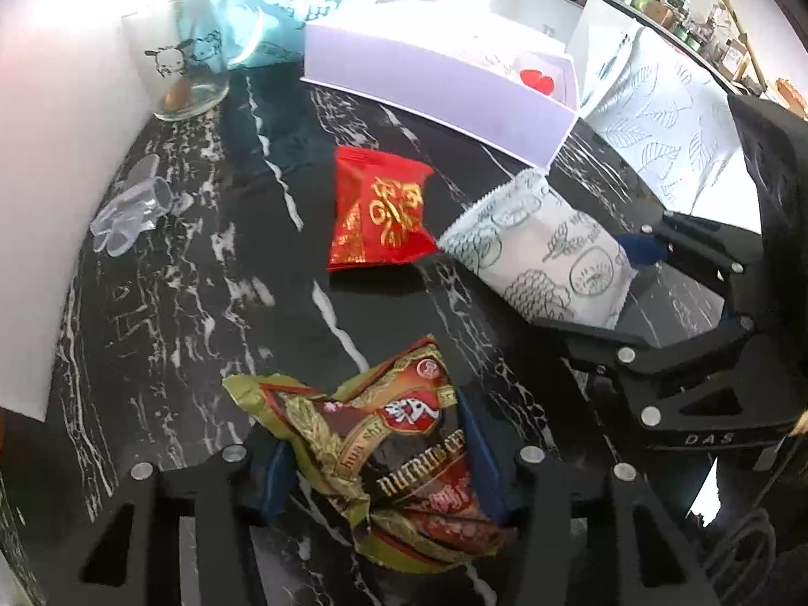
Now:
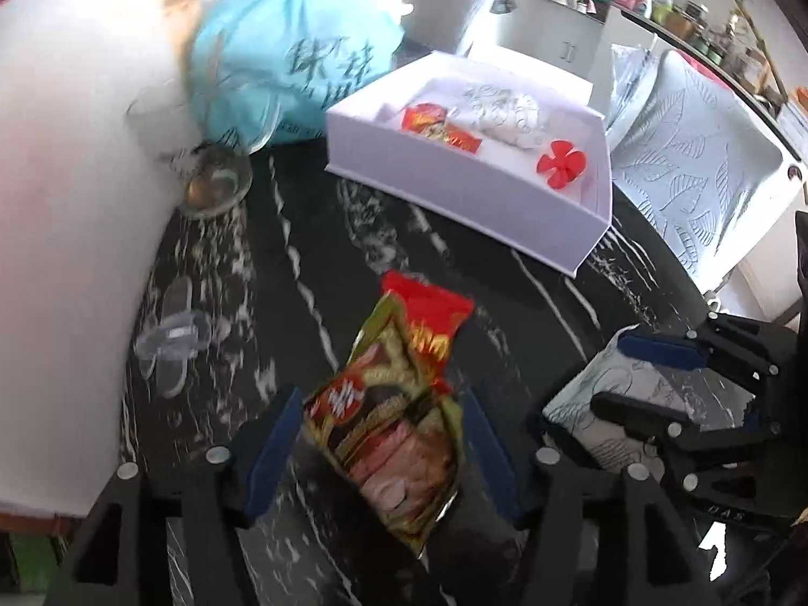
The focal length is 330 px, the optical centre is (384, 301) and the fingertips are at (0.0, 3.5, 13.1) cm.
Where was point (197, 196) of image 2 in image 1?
[173, 100]
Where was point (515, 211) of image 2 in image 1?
[482, 102]
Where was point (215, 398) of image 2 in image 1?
[167, 265]
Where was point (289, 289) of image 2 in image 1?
[256, 167]
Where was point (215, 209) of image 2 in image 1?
[189, 112]
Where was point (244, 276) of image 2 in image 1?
[212, 159]
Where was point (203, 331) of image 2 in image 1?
[163, 198]
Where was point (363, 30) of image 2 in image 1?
out of view
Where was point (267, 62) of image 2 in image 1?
out of view
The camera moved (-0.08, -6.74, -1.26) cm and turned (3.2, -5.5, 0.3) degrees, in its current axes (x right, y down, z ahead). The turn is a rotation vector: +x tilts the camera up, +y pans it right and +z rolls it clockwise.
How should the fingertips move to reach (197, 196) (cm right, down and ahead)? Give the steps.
In image 1: (173, 100)
Lens distortion: too large to triangulate
Depth by eye ≈ 21.4 cm
Right of the camera ≈ -14.4 cm
Down from the camera ≈ -8.1 cm
Offset = (right, down, depth) - fingertips = (-14.4, -8.1, 21.4) - (0.0, 3.5, 13.1) = (-14.4, -11.6, 8.3) cm
If I closed now, would that point be between the fingertips? no
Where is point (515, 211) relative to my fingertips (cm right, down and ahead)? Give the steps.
In image 1: (482, 102)
Lens distortion: too large to triangulate
Depth by eye ≈ 21.1 cm
Right of the camera ≈ 9.1 cm
Down from the camera ≈ -6.3 cm
Offset = (right, down, depth) - fingertips = (9.1, -6.3, 21.1) - (0.0, 3.5, 13.1) = (9.1, -9.8, 8.0) cm
If I closed now, would that point be between the fingertips? no
